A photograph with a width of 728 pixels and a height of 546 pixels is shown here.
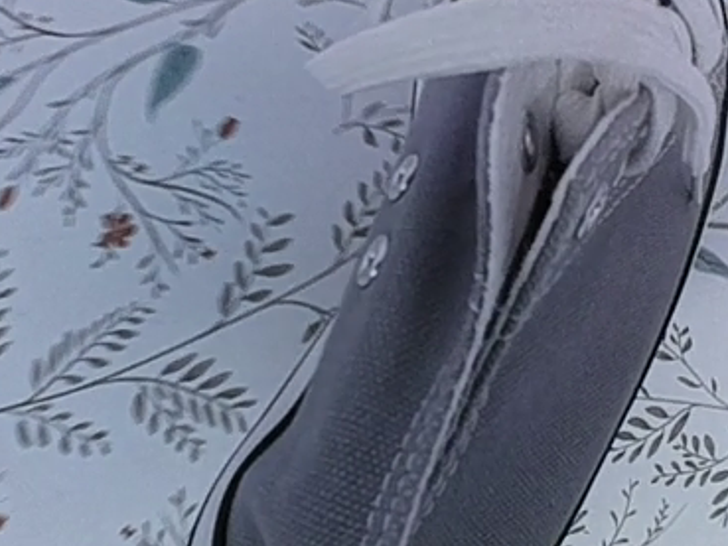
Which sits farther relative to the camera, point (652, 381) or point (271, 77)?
point (271, 77)

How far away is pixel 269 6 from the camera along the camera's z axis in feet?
0.770

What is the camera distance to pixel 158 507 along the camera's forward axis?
7.53 inches

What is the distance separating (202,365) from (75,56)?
0.129m

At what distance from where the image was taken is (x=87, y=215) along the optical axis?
0.702 feet

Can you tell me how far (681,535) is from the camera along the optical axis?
0.191 m

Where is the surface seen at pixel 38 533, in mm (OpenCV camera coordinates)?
(-105, 83, 188)

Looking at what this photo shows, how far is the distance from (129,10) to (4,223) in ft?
0.307

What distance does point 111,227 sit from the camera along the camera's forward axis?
213mm

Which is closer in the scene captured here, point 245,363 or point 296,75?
point 245,363

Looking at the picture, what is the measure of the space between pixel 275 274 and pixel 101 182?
7.0 cm

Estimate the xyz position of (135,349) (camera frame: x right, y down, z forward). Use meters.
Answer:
(-0.072, 0.024, 0.203)

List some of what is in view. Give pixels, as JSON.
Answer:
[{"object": "sneaker", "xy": [484, 432]}]

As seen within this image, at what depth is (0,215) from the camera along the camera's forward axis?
214 millimetres

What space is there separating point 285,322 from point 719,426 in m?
0.148

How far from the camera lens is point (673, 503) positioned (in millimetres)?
194

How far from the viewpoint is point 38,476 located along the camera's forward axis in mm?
192

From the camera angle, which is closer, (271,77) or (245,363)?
(245,363)
